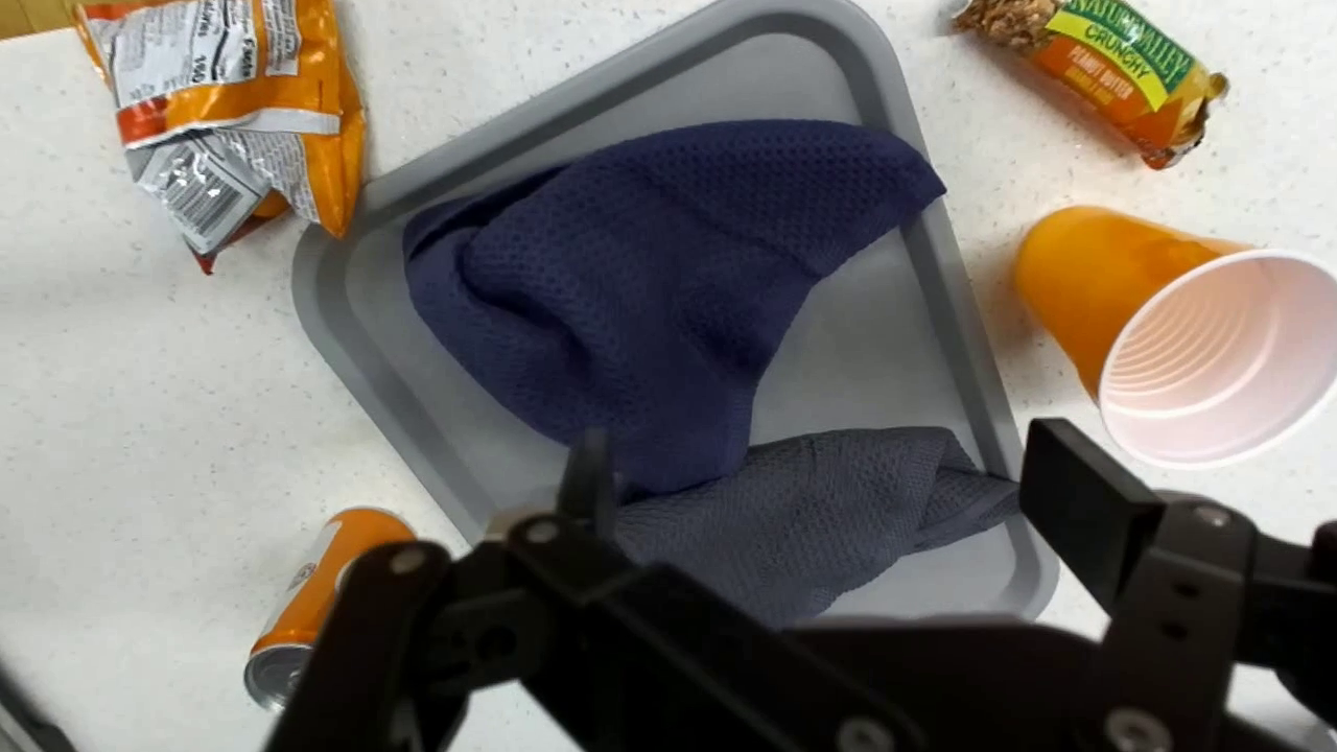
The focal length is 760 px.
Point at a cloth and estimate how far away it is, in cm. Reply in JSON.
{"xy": [614, 278], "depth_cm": 31.1}
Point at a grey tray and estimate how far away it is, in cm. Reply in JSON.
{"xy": [884, 361], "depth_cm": 40.6}
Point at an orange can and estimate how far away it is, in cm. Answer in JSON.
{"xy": [359, 529], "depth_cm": 42.6}
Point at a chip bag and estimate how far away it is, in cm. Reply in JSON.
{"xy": [225, 71], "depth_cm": 28.8}
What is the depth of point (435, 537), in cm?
45.7
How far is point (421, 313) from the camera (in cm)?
32.8
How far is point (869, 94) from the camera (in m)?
0.34
